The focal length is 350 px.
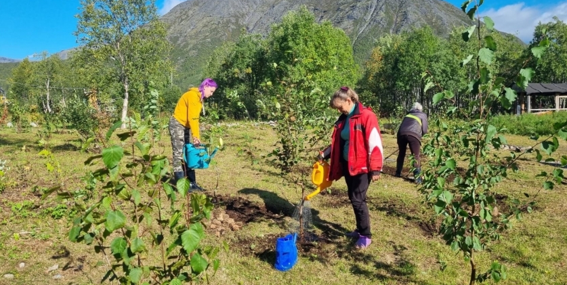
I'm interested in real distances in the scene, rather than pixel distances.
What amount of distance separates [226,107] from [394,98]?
42860 millimetres

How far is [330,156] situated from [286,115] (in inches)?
35.9

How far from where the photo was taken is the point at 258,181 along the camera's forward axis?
7.31m

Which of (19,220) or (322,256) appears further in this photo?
(19,220)

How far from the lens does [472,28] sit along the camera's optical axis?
6.52ft

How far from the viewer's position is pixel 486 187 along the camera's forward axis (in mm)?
2690

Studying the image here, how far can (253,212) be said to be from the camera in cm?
536

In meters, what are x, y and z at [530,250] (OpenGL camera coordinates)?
(2.85, -1.24, -4.00)

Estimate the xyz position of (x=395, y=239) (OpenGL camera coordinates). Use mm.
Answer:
(1421, -1240, -4425)

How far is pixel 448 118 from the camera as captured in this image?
38.8 feet

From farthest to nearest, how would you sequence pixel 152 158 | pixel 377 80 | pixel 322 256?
1. pixel 377 80
2. pixel 322 256
3. pixel 152 158

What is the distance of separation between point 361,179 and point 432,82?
5.55 ft

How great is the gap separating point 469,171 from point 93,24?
26483mm

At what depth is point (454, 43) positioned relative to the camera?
4088 centimetres

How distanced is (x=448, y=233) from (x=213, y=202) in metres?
3.95

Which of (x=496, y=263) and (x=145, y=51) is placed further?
(x=145, y=51)

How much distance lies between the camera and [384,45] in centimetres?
4850

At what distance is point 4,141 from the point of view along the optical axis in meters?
13.7

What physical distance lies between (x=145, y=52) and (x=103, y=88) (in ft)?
13.3

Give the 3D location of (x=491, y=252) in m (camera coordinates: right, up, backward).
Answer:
(2.42, -1.28, -4.04)

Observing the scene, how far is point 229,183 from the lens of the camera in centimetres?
711

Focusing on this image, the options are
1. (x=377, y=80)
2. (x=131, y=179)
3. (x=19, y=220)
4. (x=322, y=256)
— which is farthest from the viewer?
(x=377, y=80)
